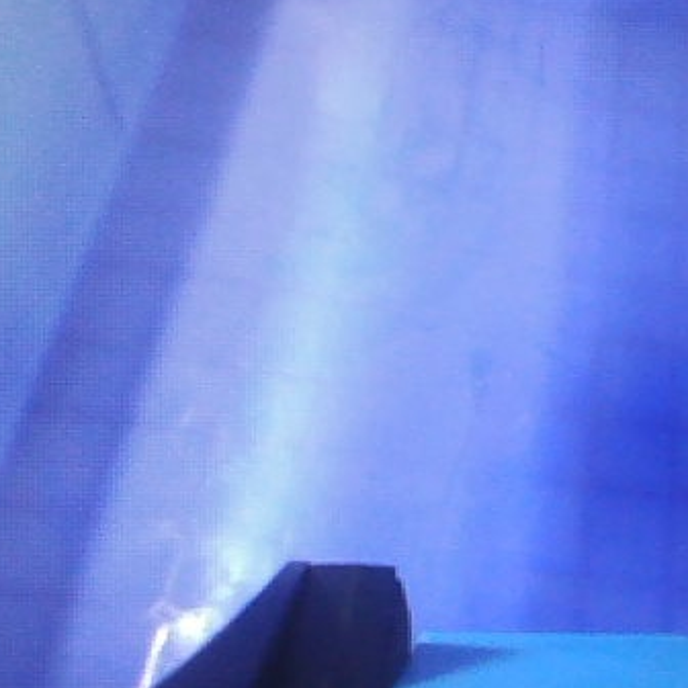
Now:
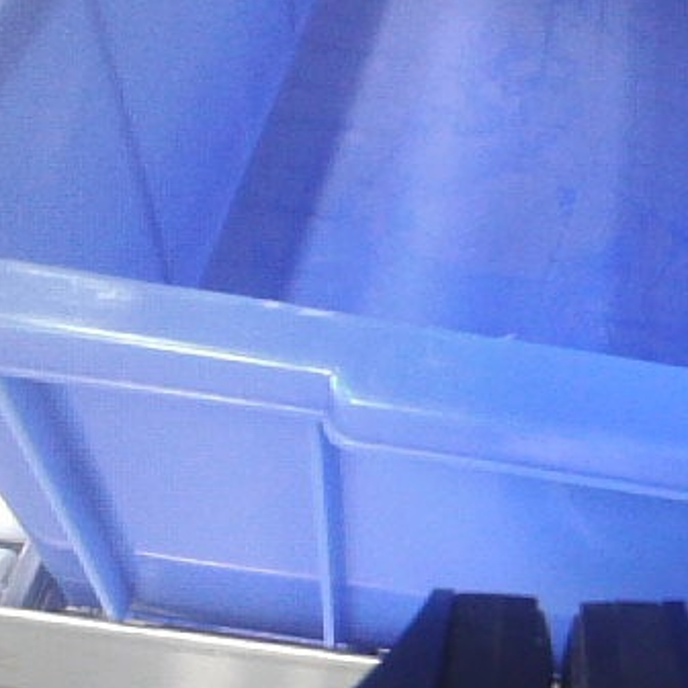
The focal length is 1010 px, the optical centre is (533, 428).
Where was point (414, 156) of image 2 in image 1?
[279, 315]
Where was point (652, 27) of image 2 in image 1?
[607, 82]
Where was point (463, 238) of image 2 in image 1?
[339, 444]
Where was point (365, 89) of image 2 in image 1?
[218, 209]
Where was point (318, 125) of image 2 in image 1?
[150, 274]
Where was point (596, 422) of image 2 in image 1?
out of view
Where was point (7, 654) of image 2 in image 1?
out of view
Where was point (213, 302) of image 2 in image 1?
out of view
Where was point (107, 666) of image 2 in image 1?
out of view
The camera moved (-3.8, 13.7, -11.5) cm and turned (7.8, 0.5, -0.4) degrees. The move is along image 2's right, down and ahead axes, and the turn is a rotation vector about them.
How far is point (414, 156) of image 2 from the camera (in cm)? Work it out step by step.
In image 1: (279, 315)
Lens distortion: small
With the camera's turn undone = (279, 315) rotated by (-7.8, -0.5, 0.4) degrees = (271, 451)
Disparity in y = 451 - 156 = 295 px
Pixels from centre = 451 - 428 = 23 px
Depth = (focal length * move down - pixels from centre * move ahead) / disparity = (1010 * 13.7 - 23 * (-11.5)) / 295 = (13837 - (-264.5)) / 295 = 14101.5 / 295 = 47.8 cm
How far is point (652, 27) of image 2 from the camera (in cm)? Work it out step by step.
In image 1: (607, 82)
Lens distortion: small
With the camera's turn undone = (607, 82) rotated by (-7.8, -0.5, 0.4) degrees = (597, 230)
Disparity in y = 230 - 27 = 203 px
Pixels from centre = 230 - 428 = -198 px
Depth = (focal length * move down - pixels from centre * move ahead) / disparity = (1010 * 13.7 - (-198) * (-11.5)) / 203 = (13837 - 2277) / 203 = 11560 / 203 = 56.9 cm
